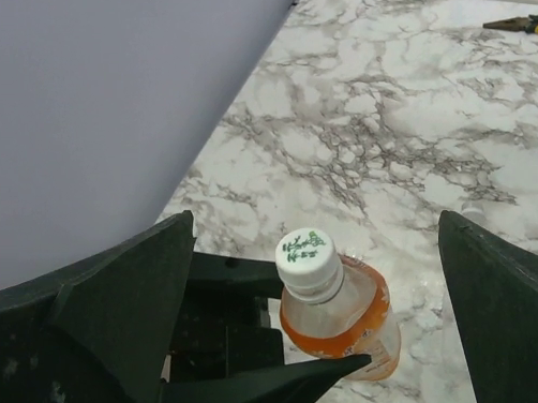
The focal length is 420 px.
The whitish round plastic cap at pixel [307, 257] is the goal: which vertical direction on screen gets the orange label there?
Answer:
Up.
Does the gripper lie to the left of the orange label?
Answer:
Yes.
